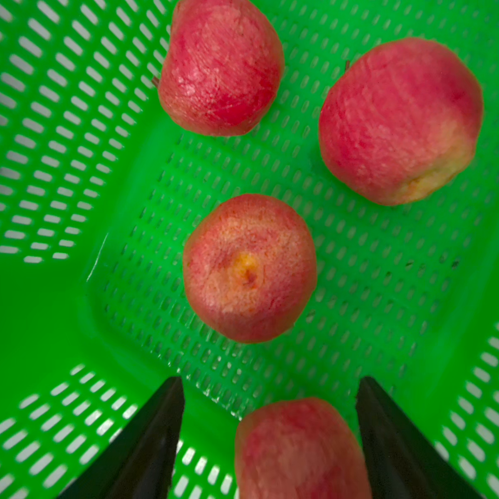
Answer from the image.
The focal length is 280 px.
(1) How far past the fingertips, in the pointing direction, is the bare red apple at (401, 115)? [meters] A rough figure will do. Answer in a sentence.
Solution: The remaining forward travel before the fingers are even with the bare red apple at (401, 115) is 0.04 m.
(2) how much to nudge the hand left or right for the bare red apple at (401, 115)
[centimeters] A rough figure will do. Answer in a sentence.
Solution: In the left-right direction, the bare red apple at (401, 115) is displaced from the claw by 4 cm right.
